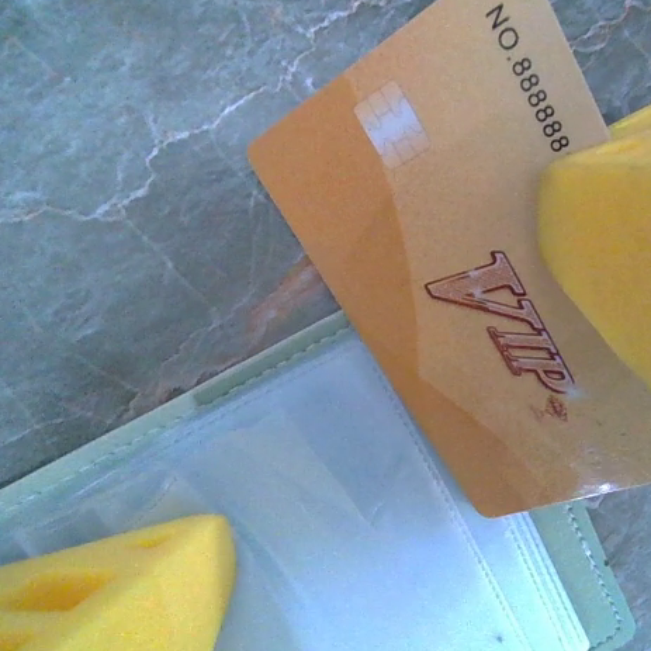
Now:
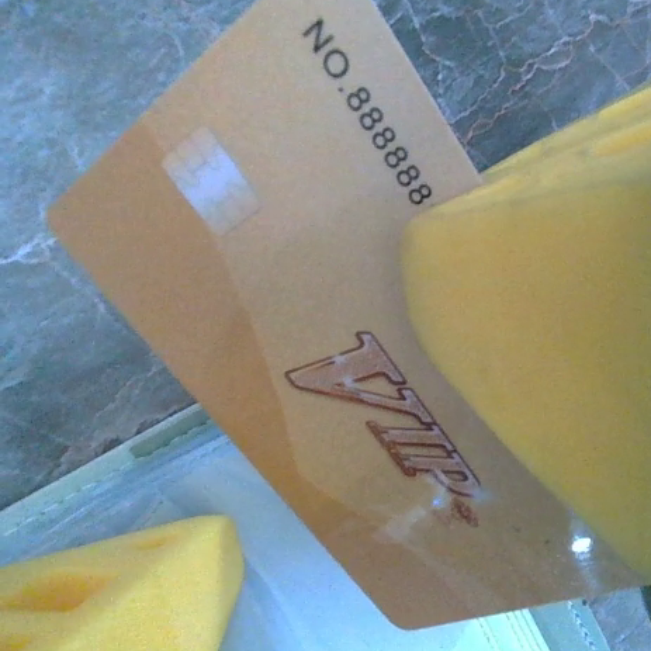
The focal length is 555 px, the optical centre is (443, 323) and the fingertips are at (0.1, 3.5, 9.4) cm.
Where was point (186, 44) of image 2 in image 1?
[251, 20]
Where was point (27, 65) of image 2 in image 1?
[111, 36]
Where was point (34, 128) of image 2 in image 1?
[115, 96]
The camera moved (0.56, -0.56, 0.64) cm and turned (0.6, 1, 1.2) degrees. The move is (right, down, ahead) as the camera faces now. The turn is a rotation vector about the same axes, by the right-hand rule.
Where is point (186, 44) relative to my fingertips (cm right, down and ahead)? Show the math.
Same point in image 1: (251, 20)
Lens distortion: small
With the camera's turn undone = (251, 20) rotated by (-0.6, -1, -1.2) degrees = (235, 30)
Shift in x = 235 − 186 = 49 px
Pixels from centre = 235 − 443 = -208 px
Depth = (focal length × move right − pixels from centre × move ahead) ÷ shift = (555 × 0.56 − (-208) × 0.64) ÷ 49 = (310.8 − (-133.12)) ÷ 49 = 443.92 ÷ 49 = 9.1 cm
Right of the camera = (x − centre x) × depth ÷ focal length = (186 − 443) × 9.1 ÷ 555 = -4.2 cm
Down from the camera = (y − centre y) × depth ÷ focal length = (44 − 323) × 9.1 ÷ 555 = -4.6 cm
From the fingertips = (right, down, depth) − fingertips = (-4.2, -4.6, 9.1) − (0.1, 3.5, 9.4) = (-4.3, -8.1, -0.3) cm
Is that point where the fingertips would close? no
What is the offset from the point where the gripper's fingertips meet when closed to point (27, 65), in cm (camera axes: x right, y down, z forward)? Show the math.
Same point in image 1: (111, 36)
Lens distortion: small
With the camera's turn undone = (111, 36) rotated by (-0.6, -1, -1.2) degrees = (94, 47)
Shift in x = 94 − 27 = 67 px
Pixels from centre = 94 − 443 = -349 px
Depth = (focal length × move right − pixels from centre × move ahead) ÷ shift = (555 × 0.56 − (-349) × 0.64) ÷ 67 = (310.8 − (-223.36)) ÷ 67 = 534.16 ÷ 67 = 8.0 cm
Right of the camera = (x − centre x) × depth ÷ focal length = (27 − 443) × 8.0 ÷ 555 = -6.0 cm
Down from the camera = (y − centre y) × depth ÷ focal length = (65 − 323) × 8.0 ÷ 555 = -3.7 cm
From the fingertips = (right, down, depth) − fingertips = (-6.0, -3.7, 8.0) − (0.1, 3.5, 9.4) = (-6.1, -7.2, -1.4) cm
Is that point where the fingertips would close? no
